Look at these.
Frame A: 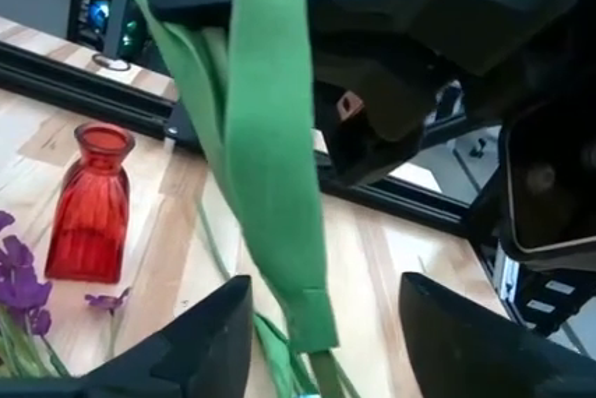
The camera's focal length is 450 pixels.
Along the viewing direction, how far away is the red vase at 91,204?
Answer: 30.5 centimetres
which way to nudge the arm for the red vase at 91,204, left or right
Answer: Left
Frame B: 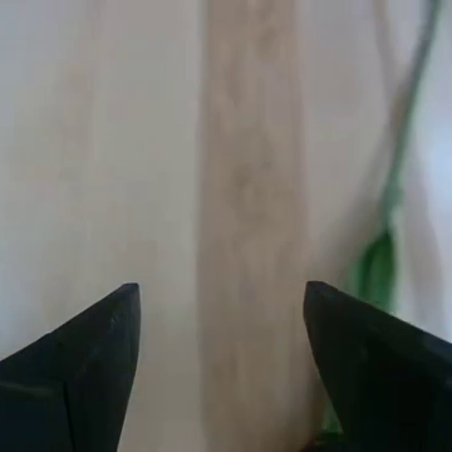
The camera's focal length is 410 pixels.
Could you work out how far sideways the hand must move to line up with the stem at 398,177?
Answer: Right: 8.4 centimetres
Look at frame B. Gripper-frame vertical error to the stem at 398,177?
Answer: Up: 1.5 centimetres
